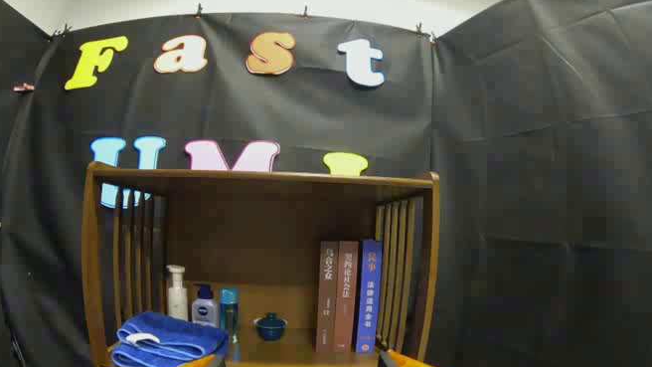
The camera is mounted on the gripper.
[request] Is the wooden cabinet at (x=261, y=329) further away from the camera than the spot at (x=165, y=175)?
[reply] yes
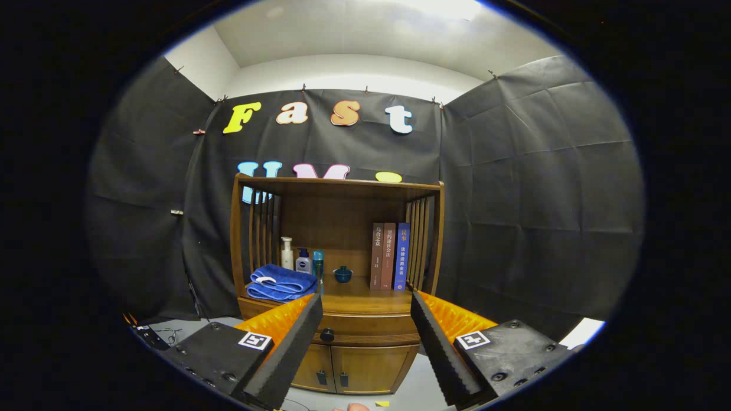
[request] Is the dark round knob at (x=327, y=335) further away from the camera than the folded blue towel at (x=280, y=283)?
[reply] no
